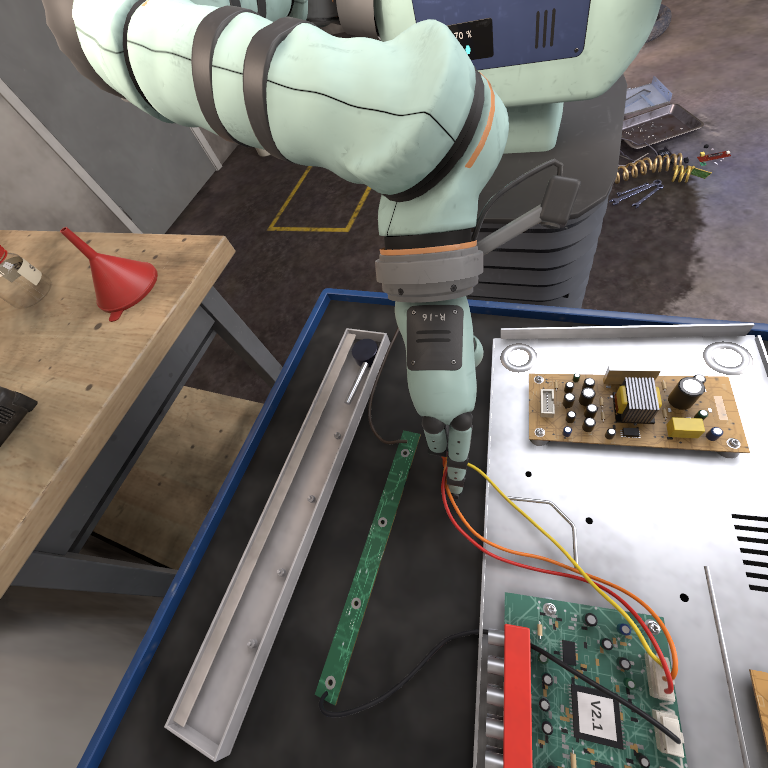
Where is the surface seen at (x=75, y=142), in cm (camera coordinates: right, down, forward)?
(-159.6, -125.0, 203.4)

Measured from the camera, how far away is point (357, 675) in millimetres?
268

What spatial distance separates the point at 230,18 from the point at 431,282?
186 mm

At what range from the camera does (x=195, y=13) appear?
227 mm

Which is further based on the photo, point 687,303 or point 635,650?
point 687,303

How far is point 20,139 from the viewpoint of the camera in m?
1.833

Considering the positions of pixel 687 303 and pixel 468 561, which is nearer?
pixel 468 561

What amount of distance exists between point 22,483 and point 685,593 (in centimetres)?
72.0

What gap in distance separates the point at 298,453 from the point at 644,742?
28.9 cm

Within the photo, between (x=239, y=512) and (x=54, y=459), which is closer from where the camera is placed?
(x=239, y=512)

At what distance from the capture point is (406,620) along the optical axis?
277 mm

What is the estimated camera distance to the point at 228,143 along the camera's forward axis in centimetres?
290.1

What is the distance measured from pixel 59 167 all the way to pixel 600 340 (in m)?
2.676

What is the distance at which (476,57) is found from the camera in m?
0.480

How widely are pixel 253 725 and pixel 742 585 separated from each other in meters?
0.328

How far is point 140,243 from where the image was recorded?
76.5 cm

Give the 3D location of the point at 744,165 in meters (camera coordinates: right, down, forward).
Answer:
(1.511, -0.916, 1.647)

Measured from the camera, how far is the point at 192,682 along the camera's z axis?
0.279 m

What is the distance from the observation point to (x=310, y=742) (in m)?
0.256

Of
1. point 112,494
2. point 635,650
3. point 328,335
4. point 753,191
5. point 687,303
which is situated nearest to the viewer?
point 635,650

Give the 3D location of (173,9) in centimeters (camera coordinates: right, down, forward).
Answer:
(-12.3, -22.0, 23.0)

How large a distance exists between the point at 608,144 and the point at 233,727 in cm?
79.3

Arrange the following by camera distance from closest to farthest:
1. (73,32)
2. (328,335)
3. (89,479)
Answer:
1. (73,32)
2. (328,335)
3. (89,479)
